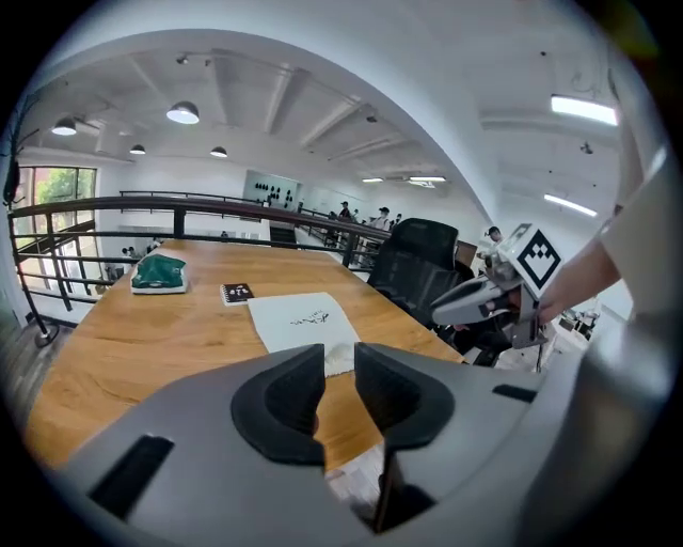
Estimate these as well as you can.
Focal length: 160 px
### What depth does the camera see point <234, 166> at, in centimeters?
471.0 centimeters

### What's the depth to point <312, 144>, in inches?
207.2 inches

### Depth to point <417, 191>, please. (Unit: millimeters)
5540 millimeters

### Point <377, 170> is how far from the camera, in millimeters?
6029 millimeters

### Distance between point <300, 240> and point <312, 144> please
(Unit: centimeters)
381.5 centimeters

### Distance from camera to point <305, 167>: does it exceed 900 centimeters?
no

